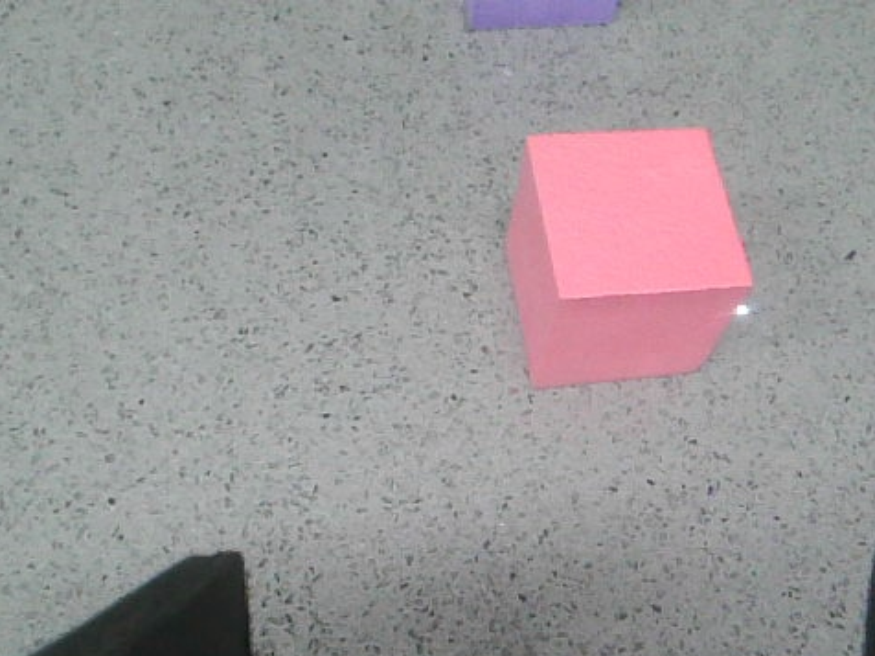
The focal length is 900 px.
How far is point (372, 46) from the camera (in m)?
0.36
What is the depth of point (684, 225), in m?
0.27
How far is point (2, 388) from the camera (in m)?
0.28
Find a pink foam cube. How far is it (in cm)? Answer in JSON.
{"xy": [629, 265], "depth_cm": 26.1}
